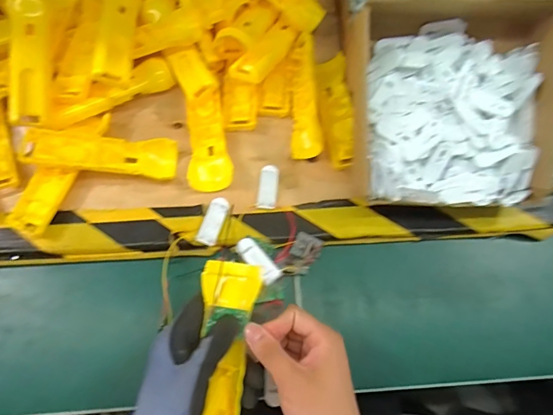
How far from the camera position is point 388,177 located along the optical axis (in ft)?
1.354

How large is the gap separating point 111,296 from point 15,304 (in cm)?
10.5

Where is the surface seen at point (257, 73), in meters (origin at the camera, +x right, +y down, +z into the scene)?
(-0.023, -0.159, 0.457)

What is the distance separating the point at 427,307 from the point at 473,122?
0.685ft

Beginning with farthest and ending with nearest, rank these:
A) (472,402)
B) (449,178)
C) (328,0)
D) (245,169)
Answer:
(472,402) > (328,0) > (245,169) > (449,178)

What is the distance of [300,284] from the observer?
435mm

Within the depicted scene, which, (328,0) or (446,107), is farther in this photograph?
(328,0)

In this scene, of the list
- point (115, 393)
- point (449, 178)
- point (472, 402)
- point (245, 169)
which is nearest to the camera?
point (115, 393)

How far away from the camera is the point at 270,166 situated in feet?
1.548

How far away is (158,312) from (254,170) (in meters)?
0.197

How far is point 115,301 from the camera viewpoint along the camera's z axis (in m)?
0.425

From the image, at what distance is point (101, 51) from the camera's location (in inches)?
17.04

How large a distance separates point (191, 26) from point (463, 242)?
16.58 inches

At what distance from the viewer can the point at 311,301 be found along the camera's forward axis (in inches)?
16.88

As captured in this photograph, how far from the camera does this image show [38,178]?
434 mm

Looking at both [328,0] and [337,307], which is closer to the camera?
[337,307]

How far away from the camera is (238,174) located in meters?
0.469

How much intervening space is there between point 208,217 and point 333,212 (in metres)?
0.145

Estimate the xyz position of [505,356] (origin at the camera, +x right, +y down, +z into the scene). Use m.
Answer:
(0.245, 0.160, 0.410)

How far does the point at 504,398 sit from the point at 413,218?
864 millimetres

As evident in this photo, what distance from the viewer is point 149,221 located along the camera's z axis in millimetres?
441

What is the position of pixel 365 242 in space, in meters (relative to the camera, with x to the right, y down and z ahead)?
(0.104, 0.041, 0.448)

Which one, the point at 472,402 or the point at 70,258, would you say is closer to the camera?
the point at 70,258
